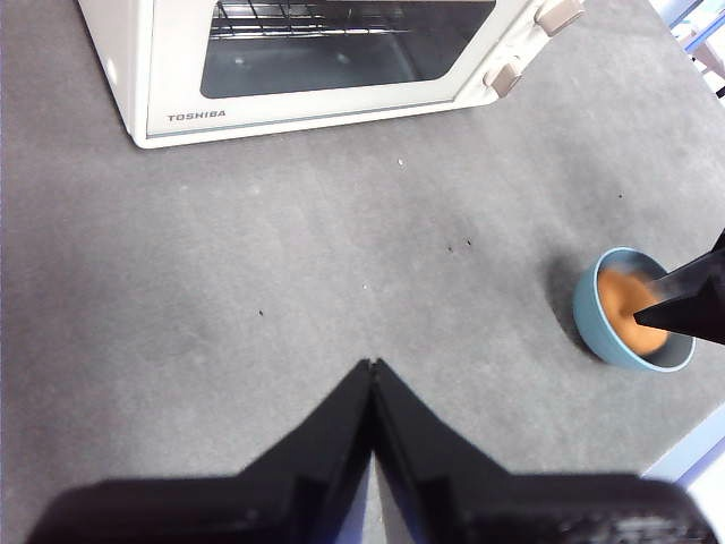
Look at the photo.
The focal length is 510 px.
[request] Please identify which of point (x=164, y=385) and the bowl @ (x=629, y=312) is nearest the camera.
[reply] point (x=164, y=385)
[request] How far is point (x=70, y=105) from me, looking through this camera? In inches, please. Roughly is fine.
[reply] about 15 in
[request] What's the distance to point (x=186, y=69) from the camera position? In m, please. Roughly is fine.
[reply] about 0.31 m
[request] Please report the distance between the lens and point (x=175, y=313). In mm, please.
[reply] about 356 mm
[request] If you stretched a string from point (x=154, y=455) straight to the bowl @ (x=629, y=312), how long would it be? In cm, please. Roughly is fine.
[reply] about 40 cm
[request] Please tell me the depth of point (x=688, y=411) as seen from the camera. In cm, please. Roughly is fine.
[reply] about 52 cm
